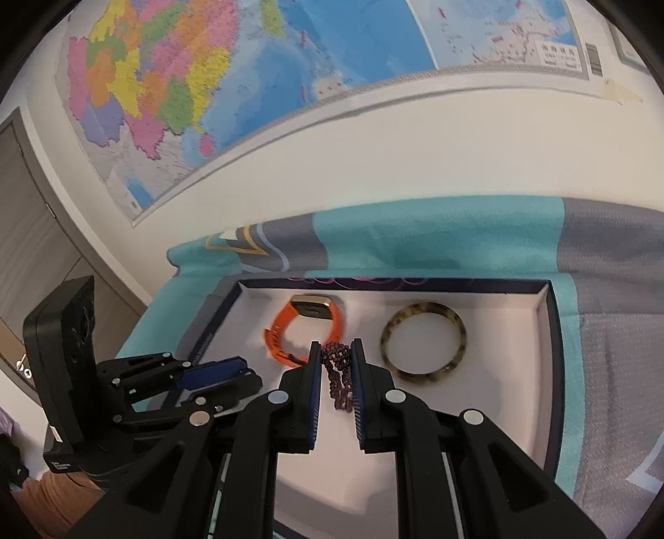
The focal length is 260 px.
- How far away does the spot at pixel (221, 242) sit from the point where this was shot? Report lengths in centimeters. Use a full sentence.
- The spot at pixel (221, 242) sits 37.4 centimeters from the camera.
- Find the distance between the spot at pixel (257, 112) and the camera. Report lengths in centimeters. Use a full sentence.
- From where the picture was taken, the spot at pixel (257, 112) is about 20.8 centimeters away.
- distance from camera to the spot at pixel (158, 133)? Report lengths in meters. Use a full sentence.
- The spot at pixel (158, 133) appears at a camera distance of 0.264 meters.
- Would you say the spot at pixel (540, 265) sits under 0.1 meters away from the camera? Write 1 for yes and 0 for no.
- 0
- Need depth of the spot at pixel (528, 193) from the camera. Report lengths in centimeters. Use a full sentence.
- The estimated depth of the spot at pixel (528, 193) from the camera is 16.3 centimeters.
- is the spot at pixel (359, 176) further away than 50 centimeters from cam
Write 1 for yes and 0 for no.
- 0
